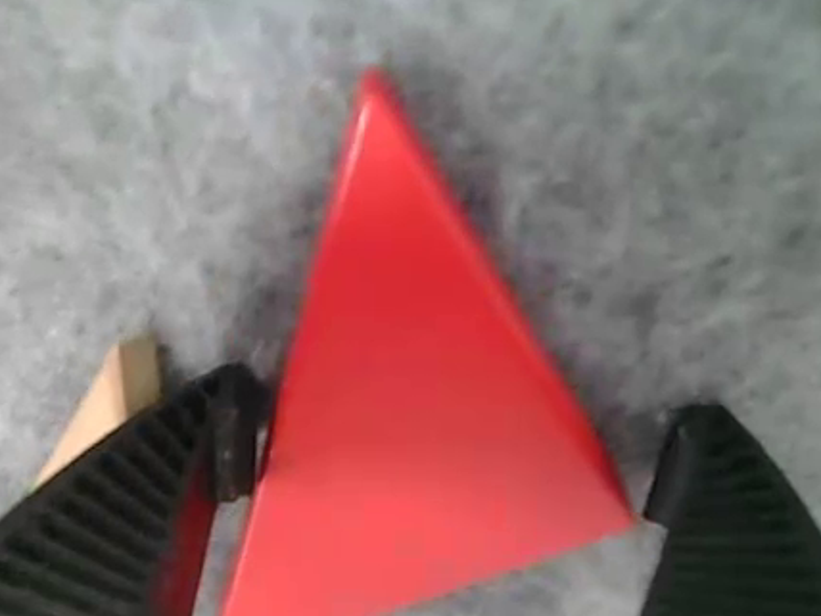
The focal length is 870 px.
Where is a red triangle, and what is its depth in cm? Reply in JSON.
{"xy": [438, 463], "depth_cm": 10.9}
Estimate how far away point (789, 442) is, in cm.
11.1
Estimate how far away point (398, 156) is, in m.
0.090
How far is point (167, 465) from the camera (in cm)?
10.2
